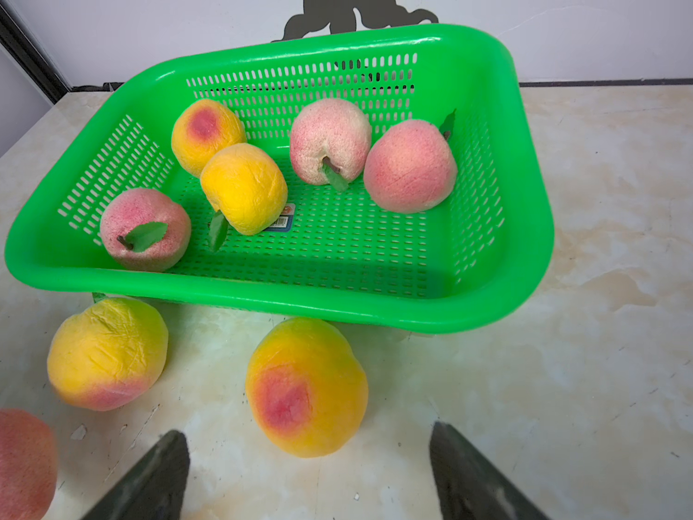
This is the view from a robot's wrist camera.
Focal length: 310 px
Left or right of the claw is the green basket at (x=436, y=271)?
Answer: right
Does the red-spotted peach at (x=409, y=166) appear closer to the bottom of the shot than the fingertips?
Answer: No
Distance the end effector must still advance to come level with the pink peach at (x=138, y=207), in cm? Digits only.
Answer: 20.1
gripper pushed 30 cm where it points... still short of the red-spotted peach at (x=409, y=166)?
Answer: No
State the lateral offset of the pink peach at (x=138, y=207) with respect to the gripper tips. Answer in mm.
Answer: left by 150
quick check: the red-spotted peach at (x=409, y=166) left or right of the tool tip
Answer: right
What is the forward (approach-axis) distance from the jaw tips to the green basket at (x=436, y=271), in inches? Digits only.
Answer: 6.8
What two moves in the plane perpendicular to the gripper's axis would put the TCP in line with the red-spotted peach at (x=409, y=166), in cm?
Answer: right by 7.7 and up by 4.6
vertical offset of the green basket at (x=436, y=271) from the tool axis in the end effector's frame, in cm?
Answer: down by 3.0
